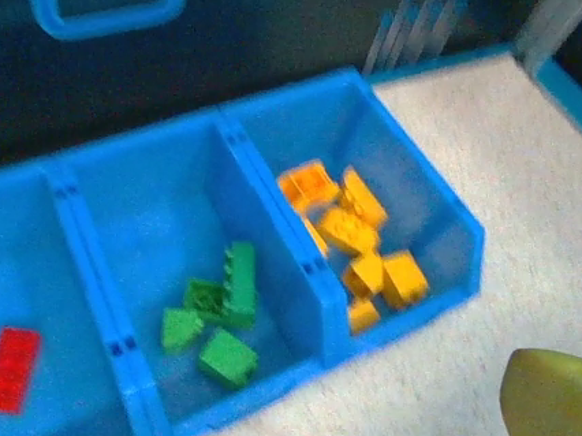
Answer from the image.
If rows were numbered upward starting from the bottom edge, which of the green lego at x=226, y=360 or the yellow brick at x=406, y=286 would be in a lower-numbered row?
the green lego
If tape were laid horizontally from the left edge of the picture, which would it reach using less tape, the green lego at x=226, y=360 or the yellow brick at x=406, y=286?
the green lego
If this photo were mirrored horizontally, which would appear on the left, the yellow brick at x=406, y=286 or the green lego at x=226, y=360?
the yellow brick
